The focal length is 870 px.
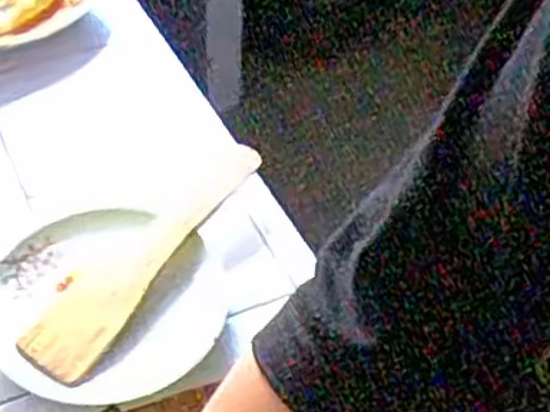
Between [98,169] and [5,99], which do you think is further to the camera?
[98,169]

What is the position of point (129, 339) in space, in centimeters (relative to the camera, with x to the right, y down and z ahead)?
(-8.8, 8.1, 52.3)

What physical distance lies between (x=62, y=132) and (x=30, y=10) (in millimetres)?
109

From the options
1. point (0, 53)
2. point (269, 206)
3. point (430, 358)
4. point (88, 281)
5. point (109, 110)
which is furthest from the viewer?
point (109, 110)

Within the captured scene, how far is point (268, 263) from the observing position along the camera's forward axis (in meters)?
0.589

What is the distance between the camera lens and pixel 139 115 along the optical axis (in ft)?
2.784

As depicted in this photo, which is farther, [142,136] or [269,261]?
[142,136]

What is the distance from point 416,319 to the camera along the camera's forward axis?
0.316m

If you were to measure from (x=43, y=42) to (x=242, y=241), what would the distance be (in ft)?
0.927

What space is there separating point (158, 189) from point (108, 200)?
2.55 inches

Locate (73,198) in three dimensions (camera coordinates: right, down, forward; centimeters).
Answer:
(-19.0, -0.7, 81.5)

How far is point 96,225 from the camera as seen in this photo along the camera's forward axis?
587 mm

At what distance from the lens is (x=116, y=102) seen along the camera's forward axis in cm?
81.5

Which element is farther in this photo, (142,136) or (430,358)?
(142,136)

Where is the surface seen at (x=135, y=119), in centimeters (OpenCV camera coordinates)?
(-13.6, -8.4, 84.5)

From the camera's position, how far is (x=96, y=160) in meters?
0.819

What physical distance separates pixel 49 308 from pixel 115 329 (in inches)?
1.71

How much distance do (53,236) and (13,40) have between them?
0.734 ft

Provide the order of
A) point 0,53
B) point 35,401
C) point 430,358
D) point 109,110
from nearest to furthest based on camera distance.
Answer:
point 430,358 < point 35,401 < point 0,53 < point 109,110

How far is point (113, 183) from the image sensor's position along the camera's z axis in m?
0.856

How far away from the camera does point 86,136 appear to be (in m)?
0.801

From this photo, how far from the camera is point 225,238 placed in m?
0.578

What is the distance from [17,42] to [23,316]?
0.291 metres
